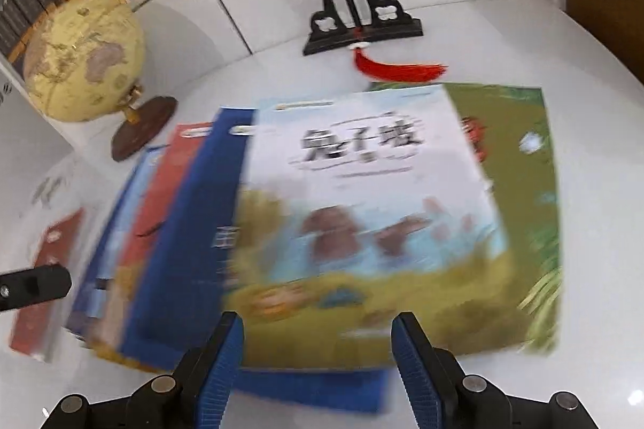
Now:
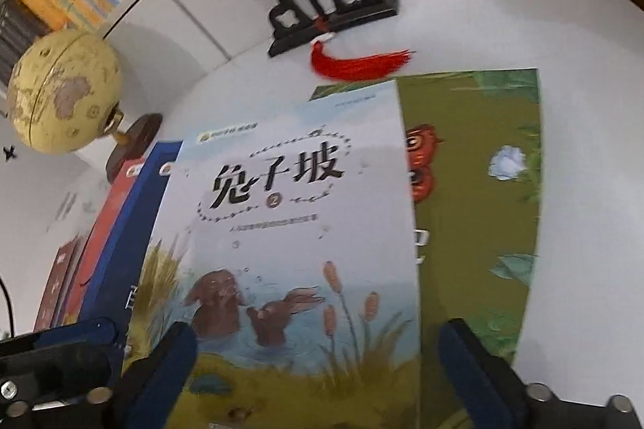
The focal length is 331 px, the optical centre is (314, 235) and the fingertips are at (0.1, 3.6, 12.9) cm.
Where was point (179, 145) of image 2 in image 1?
[251, 112]
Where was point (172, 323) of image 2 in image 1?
[288, 252]
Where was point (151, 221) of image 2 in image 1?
[236, 172]
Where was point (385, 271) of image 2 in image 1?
[471, 202]
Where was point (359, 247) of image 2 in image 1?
[449, 187]
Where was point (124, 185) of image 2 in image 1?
[184, 145]
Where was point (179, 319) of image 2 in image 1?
[296, 247]
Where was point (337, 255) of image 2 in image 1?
[435, 192]
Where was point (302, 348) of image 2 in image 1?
[424, 256]
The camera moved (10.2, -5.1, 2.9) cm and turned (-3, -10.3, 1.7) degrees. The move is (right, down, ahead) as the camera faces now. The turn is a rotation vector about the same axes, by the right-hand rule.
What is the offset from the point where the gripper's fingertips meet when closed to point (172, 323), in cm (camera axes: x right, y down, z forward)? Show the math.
In image 1: (288, 252)
Lens distortion: too large to triangulate
Depth by eye ≈ 17.4 cm
Right of the camera ≈ -8.3 cm
Down from the camera ≈ 5.1 cm
Offset = (right, down, depth) − fingertips = (-8.3, 5.1, 17.4) − (0.1, 3.6, 12.9) = (-8.4, 1.5, 4.5) cm
Is that point where the fingertips would close? no
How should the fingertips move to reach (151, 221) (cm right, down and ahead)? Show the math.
In image 1: (236, 172)
Lens distortion: too large to triangulate
Depth by eye ≈ 22.0 cm
Right of the camera ≈ -11.9 cm
Down from the camera ≈ -1.0 cm
Offset = (right, down, depth) − fingertips = (-11.9, -1.0, 22.0) − (0.1, 3.6, 12.9) = (-12.0, -4.6, 9.1) cm
Is that point where the fingertips would close? no
